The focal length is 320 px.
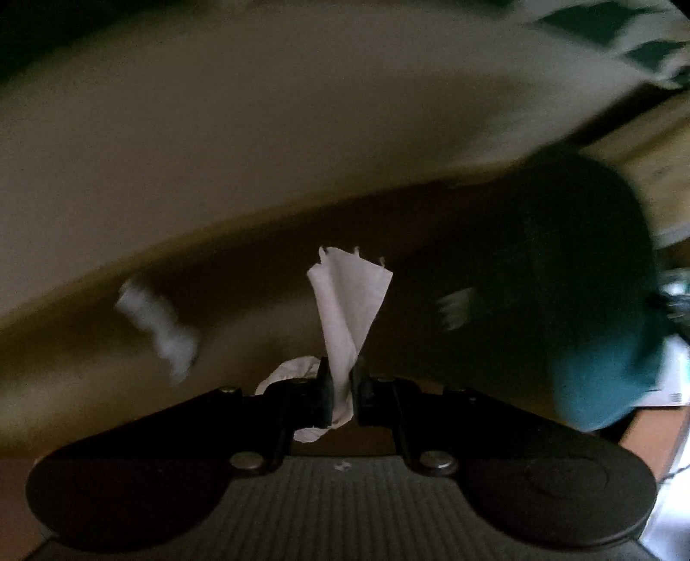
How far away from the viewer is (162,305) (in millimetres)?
323

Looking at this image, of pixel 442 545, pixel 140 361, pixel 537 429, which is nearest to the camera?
pixel 442 545

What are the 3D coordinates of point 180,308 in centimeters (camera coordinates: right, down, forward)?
(-18.7, 2.5, 33.0)

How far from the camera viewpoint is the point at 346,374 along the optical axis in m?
0.12

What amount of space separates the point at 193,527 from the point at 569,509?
0.07 m

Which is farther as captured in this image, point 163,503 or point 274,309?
point 274,309

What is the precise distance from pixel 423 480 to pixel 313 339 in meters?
0.31

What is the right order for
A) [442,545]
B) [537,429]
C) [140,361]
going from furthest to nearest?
[140,361], [537,429], [442,545]

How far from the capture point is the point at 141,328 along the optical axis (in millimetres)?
308

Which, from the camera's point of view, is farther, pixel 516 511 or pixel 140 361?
pixel 140 361

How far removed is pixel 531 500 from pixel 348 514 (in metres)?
0.03

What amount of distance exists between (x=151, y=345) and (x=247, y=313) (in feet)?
0.39

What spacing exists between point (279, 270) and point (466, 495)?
1.125 feet

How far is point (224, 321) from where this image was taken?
342 millimetres

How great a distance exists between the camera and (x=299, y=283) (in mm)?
373

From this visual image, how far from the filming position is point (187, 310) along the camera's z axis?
332mm

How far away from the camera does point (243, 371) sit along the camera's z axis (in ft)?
1.09

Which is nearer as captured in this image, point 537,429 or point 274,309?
point 537,429

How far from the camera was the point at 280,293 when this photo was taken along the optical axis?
0.36 m

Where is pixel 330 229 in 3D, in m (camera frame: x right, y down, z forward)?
(-0.021, -0.069, 0.391)

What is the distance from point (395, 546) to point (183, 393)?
0.34 metres

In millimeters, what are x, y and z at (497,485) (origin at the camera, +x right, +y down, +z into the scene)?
(29, 38, 49)

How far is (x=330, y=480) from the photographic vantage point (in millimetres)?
53
